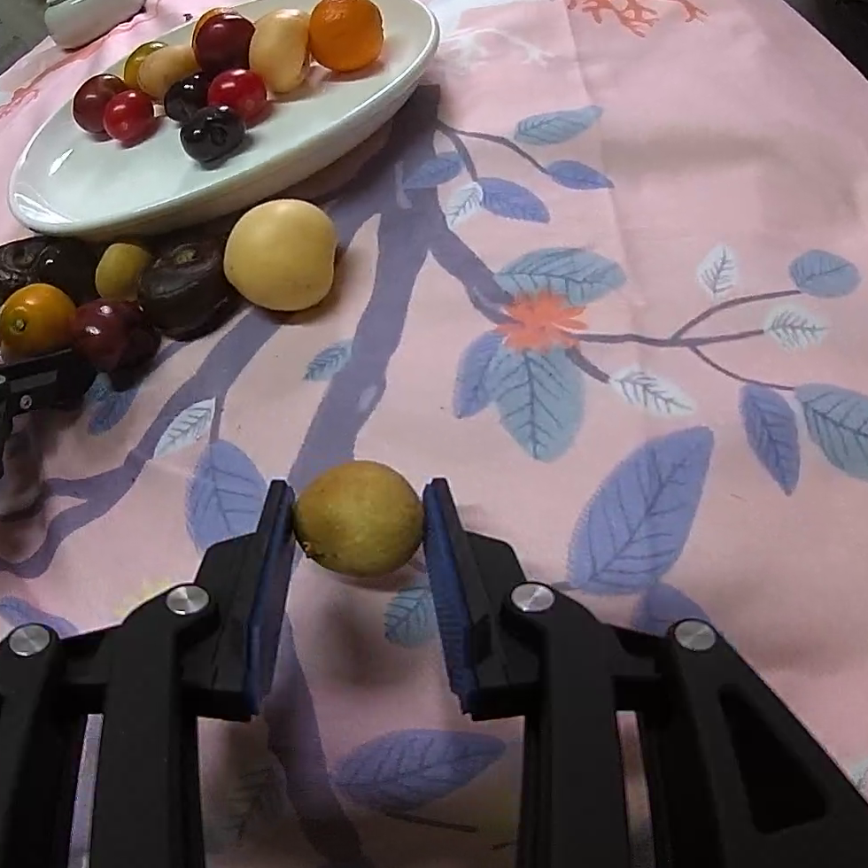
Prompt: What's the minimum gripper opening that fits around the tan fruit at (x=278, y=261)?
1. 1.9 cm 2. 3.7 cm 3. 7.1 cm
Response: 2

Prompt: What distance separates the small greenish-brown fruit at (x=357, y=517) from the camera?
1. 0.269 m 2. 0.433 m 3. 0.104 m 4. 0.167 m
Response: 3

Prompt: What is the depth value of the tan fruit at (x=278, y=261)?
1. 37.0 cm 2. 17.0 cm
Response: 2

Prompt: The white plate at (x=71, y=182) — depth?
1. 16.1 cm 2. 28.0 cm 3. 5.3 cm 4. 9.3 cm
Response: 2

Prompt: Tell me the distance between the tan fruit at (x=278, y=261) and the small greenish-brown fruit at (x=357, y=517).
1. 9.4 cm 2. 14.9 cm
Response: 1

